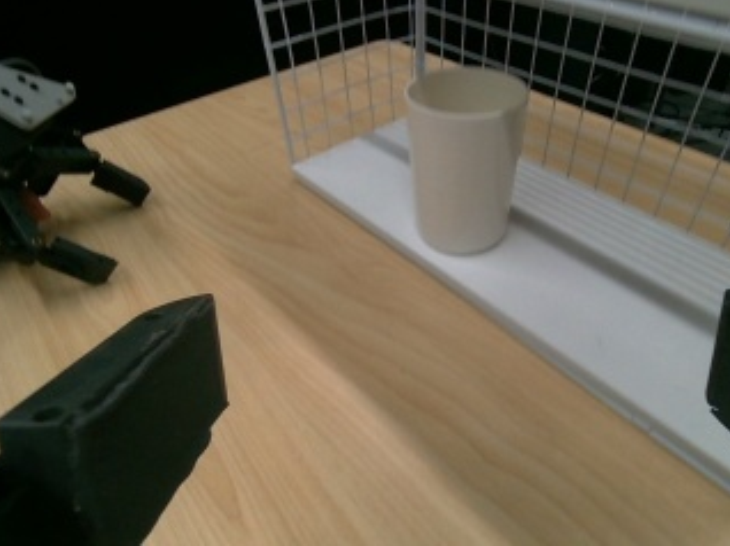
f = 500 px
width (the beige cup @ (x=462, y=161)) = 6.3 centimetres.
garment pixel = Not in frame.
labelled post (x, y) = Not visible.
